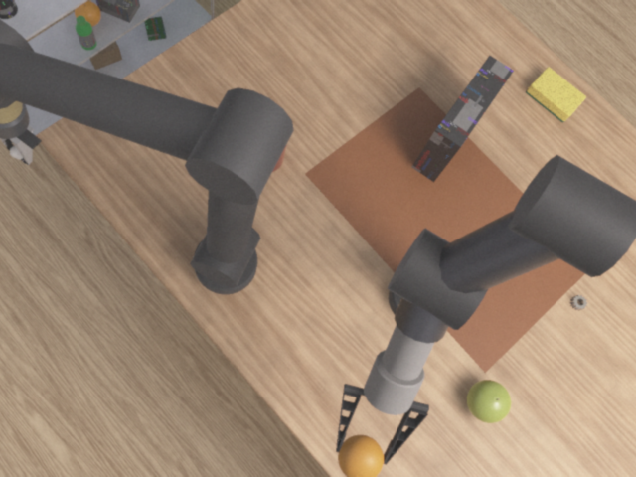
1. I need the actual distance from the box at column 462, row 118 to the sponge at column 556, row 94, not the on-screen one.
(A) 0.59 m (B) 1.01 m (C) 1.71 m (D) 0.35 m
(D)
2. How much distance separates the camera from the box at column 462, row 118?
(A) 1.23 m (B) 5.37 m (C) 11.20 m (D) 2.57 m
(A)
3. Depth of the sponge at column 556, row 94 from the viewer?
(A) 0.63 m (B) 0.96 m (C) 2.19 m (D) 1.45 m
(D)
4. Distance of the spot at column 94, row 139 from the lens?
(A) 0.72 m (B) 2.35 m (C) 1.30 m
(C)
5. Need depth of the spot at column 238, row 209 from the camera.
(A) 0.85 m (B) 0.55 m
(A)
